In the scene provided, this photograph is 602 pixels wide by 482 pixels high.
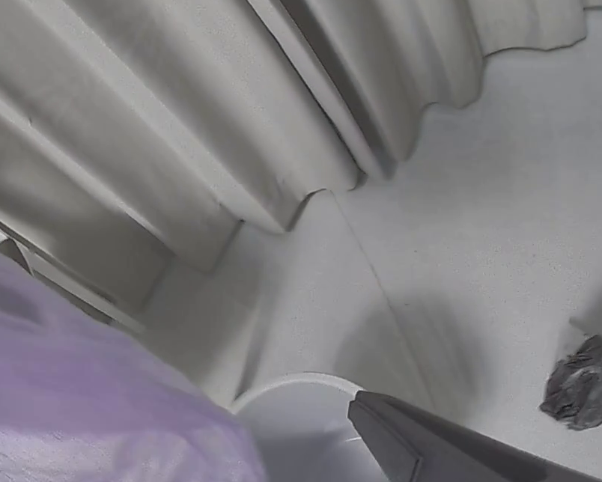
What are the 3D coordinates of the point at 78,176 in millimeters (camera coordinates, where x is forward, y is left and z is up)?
(642, 415, 123)

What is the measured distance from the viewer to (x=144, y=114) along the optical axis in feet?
2.125

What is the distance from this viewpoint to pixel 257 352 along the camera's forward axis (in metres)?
0.738

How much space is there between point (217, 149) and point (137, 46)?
22.9cm

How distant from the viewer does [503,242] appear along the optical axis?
2.095 ft

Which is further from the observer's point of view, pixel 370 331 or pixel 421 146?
pixel 421 146

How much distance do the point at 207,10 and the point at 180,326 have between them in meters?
0.662

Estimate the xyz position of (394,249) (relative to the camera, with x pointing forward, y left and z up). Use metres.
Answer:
(0.729, -0.171, -0.016)

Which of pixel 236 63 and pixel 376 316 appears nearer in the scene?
pixel 236 63

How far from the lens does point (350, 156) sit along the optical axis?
0.783m

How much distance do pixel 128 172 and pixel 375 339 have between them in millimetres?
535

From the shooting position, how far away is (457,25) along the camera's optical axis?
66.7cm

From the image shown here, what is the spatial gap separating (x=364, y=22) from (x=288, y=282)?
49.9cm

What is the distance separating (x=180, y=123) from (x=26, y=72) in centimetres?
27.8

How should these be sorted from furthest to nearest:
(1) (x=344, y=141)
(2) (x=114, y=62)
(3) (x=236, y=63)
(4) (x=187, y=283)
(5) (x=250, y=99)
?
(4) (x=187, y=283)
(1) (x=344, y=141)
(5) (x=250, y=99)
(3) (x=236, y=63)
(2) (x=114, y=62)

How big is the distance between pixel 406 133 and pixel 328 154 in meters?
0.171

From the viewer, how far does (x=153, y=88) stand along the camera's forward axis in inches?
21.41

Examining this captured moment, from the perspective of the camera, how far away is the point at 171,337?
850mm

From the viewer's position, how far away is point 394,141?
2.501 ft

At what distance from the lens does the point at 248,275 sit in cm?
85.3

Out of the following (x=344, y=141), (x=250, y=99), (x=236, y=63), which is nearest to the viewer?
(x=236, y=63)

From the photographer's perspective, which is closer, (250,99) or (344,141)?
(250,99)

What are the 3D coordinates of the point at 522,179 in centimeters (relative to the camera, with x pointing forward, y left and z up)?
(67.7, -39.7, 10.0)
